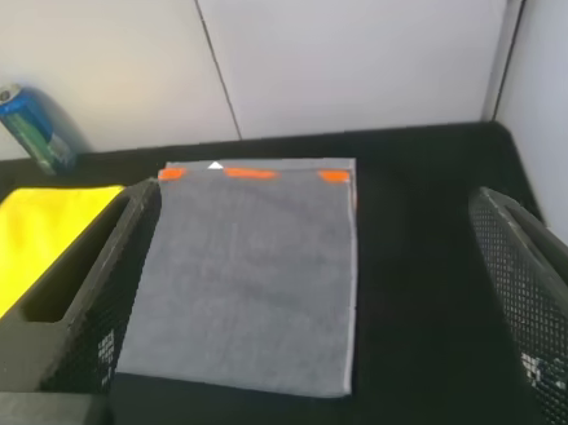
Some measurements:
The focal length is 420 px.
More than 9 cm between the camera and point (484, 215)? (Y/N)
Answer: Y
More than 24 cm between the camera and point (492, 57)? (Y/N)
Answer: Y
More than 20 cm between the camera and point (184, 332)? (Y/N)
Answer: Y
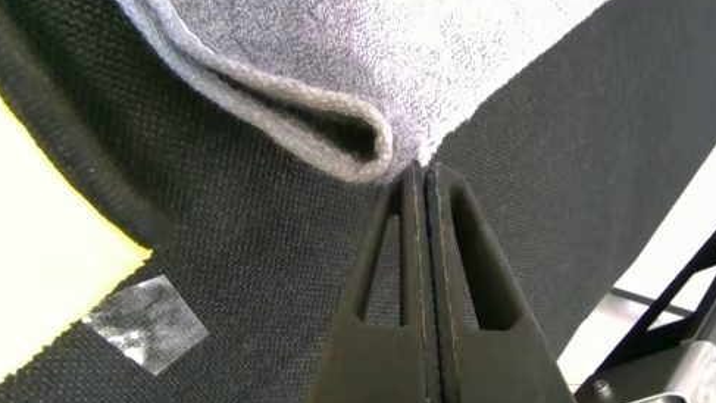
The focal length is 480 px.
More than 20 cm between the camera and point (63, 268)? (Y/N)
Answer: N
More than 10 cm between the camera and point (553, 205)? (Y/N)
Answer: Y
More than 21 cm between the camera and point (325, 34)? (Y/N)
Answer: N
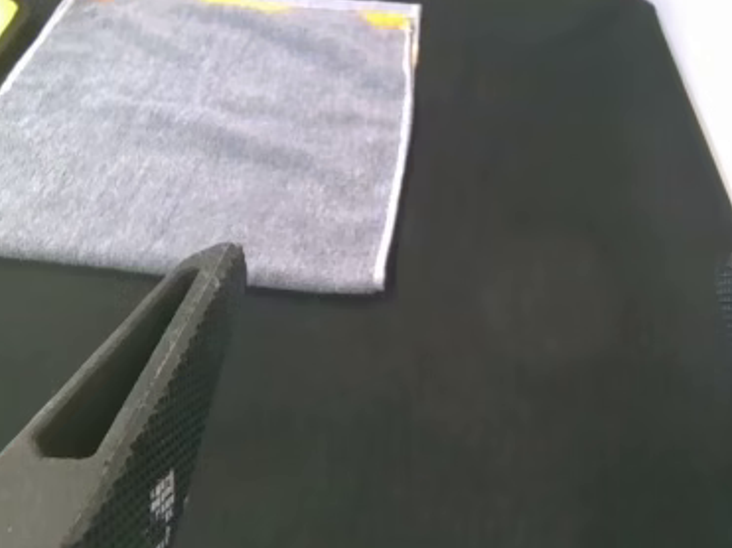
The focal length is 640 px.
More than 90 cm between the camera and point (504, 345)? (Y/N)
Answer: N
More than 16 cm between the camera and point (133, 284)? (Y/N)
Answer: Y
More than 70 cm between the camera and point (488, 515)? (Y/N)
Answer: N
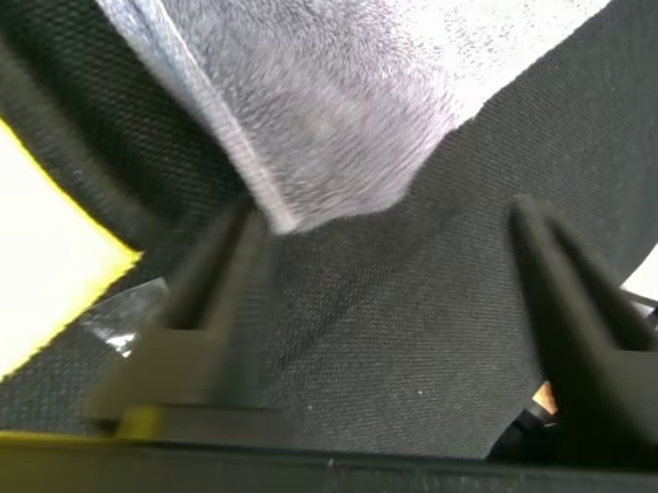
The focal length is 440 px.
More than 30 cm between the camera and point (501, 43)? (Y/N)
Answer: N
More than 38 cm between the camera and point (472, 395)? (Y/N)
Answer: N
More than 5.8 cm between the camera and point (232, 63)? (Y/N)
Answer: Y
